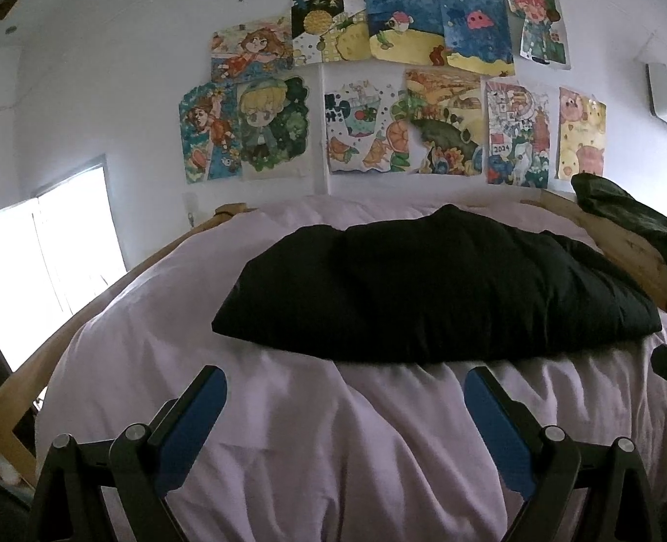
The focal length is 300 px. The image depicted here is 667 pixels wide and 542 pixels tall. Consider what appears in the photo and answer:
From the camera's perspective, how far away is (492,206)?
0.84 m

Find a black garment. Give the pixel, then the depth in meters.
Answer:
[429, 291], 0.242 meters

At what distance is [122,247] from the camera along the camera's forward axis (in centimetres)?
116.4

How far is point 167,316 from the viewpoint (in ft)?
1.04

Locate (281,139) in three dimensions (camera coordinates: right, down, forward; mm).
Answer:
(-173, -434, 922)

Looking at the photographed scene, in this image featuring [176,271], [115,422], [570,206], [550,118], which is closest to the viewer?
[115,422]

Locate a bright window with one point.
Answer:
[44, 267]

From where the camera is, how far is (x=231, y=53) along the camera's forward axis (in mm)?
800

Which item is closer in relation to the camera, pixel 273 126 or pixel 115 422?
pixel 115 422

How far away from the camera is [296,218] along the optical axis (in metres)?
0.70

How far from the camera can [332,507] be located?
0.17 meters

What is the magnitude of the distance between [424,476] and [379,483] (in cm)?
3.4

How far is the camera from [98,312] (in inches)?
15.67

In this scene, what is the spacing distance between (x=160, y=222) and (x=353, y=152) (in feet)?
2.69

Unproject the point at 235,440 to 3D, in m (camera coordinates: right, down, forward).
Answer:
(-0.077, 0.130, 0.198)

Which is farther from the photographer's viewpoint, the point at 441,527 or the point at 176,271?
the point at 176,271

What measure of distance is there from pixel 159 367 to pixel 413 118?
93.8 cm

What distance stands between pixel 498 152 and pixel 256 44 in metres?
0.90

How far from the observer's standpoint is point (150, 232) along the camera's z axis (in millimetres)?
1117
